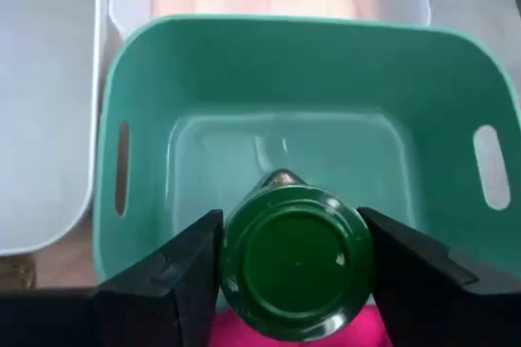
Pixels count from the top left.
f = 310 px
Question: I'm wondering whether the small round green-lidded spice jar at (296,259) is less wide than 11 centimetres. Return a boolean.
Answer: true

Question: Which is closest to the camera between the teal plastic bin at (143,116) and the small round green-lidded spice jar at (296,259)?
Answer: the small round green-lidded spice jar

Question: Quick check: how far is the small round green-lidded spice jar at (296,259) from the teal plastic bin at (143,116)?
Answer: 0.132 metres

